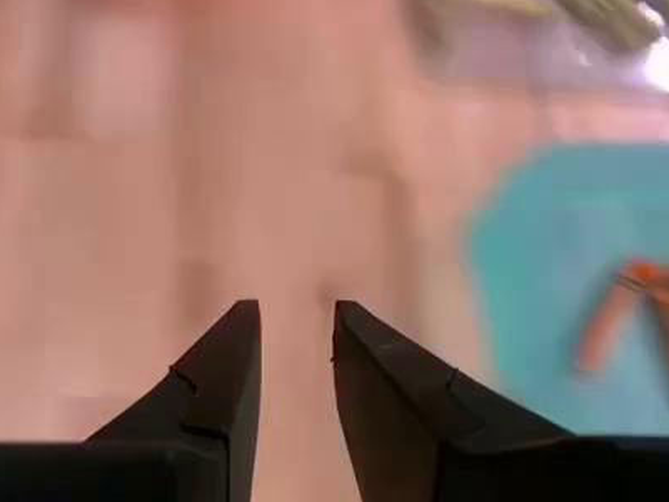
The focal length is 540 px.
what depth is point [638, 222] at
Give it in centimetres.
33.2
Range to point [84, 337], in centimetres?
23.7
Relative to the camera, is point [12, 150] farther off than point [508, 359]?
No
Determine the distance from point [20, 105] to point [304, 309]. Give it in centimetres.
17.8
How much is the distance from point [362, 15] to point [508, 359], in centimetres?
20.9
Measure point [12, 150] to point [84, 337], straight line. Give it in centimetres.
10.2
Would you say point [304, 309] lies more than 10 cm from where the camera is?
Yes
